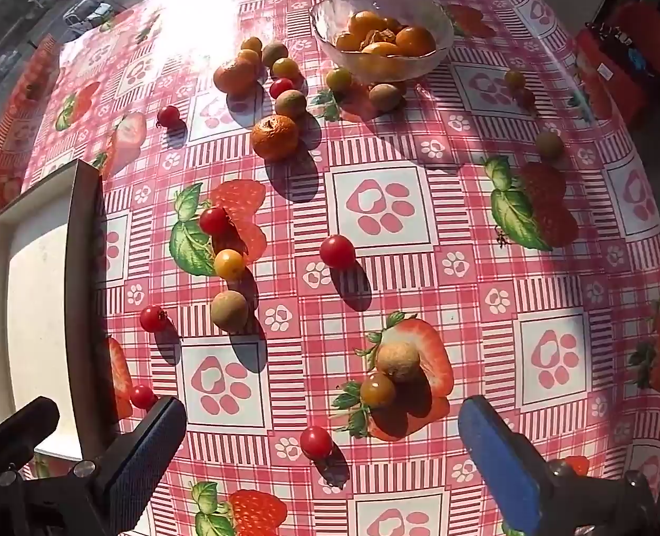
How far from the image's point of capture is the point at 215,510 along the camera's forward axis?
0.637 feet

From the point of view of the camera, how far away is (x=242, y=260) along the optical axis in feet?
0.733

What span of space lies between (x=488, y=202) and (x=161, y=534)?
399 millimetres

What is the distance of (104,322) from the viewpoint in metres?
0.238

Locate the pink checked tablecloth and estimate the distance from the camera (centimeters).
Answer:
[381,274], 22.2 centimeters

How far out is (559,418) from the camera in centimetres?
18.4

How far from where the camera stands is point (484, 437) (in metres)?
0.081

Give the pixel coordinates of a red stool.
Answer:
(659, 38)

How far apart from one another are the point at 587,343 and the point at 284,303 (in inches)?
9.48

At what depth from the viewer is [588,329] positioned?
0.639 ft

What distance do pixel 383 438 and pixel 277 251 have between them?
15.2 centimetres

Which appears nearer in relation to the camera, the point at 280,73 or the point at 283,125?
the point at 283,125

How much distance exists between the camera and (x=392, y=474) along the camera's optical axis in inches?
7.51

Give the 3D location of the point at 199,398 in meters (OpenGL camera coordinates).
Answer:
(-0.099, -0.096, -0.216)

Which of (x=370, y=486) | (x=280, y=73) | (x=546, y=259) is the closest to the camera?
(x=370, y=486)

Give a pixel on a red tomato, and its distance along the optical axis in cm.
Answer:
(316, 442), 18.5 cm

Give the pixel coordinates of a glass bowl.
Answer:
(437, 54)

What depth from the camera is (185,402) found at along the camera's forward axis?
0.216m

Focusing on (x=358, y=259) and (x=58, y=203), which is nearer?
(x=358, y=259)

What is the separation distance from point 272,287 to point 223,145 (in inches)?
5.37

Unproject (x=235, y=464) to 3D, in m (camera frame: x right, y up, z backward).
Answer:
(-0.070, -0.145, -0.203)
